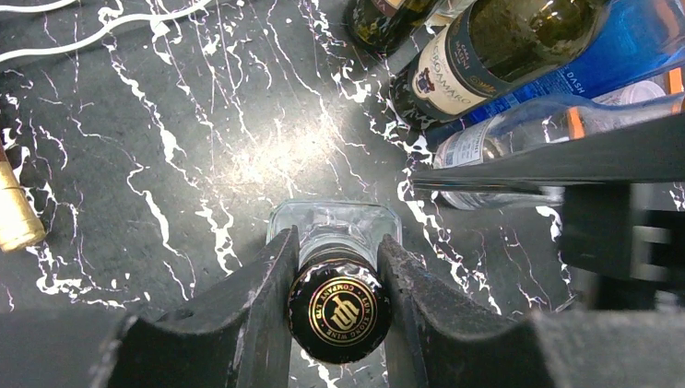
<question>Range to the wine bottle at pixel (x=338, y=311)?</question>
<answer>The wine bottle at pixel (x=338, y=311) sits about 109 mm away.</answer>
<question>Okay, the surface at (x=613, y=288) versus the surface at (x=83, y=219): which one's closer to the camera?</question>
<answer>That would be the surface at (x=613, y=288).</answer>
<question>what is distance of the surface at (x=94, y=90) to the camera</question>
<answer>I'd say 343 mm.</answer>
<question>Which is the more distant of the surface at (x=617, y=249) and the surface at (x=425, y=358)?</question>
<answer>The surface at (x=617, y=249) sits farther back.</answer>
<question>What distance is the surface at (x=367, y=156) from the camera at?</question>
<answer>It's about 409 mm away.</answer>
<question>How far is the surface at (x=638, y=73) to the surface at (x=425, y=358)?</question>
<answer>It's about 306 mm.</answer>
